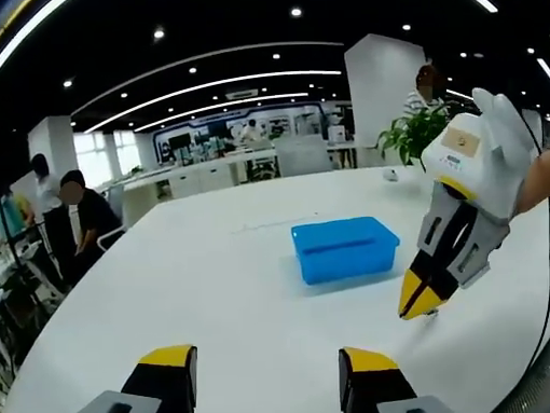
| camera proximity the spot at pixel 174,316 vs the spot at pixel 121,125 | the spot at pixel 174,316 |
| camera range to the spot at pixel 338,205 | 0.67 m |
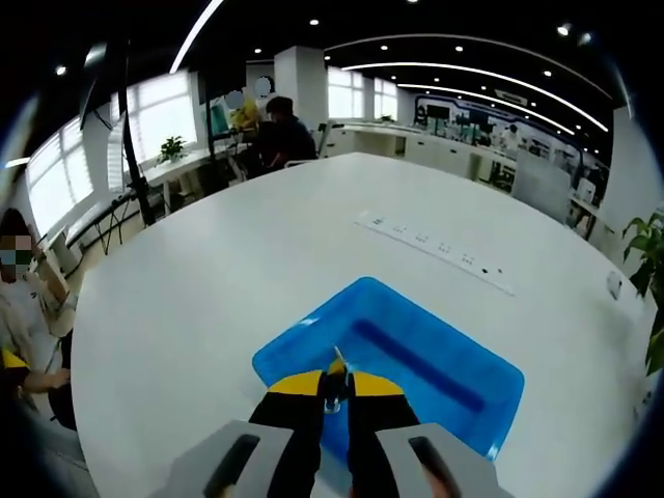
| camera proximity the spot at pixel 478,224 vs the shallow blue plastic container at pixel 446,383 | the shallow blue plastic container at pixel 446,383 |
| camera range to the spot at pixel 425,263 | 0.29 m |
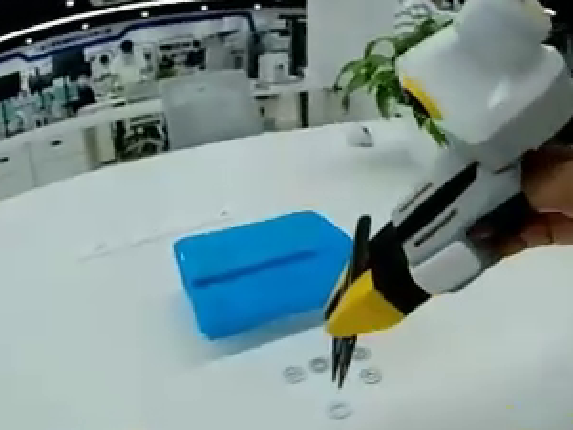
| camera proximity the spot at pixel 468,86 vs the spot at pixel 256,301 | the spot at pixel 468,86 |
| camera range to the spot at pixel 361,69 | 0.78 m |
